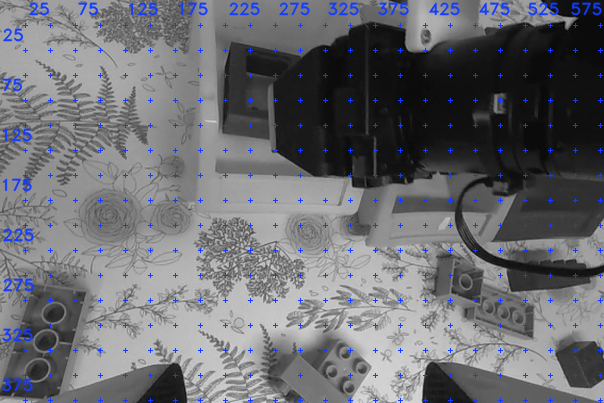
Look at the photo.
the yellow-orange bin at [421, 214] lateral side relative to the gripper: right
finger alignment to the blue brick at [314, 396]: 0.01 m right, 0.14 m down
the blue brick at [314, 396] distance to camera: 0.27 m
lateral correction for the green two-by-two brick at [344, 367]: right
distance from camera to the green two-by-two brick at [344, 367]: 0.29 m
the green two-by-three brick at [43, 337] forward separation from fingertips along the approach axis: 0.12 m
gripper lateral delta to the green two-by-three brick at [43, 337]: 0.15 m left
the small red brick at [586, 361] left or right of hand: right
